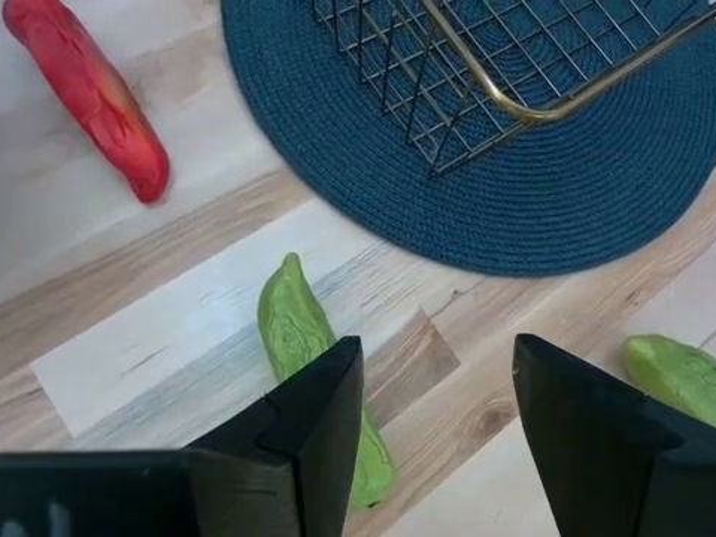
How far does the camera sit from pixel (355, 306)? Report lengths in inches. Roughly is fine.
Pixel (355, 306) sits 11 inches from the camera.

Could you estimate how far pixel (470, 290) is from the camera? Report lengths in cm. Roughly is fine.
Seen from the camera, pixel (470, 290) lies at a depth of 29 centimetres.

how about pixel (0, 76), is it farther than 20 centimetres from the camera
Yes.

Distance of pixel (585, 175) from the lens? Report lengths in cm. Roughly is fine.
Pixel (585, 175) lies at roughly 32 centimetres from the camera.

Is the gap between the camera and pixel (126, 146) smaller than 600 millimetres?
Yes.

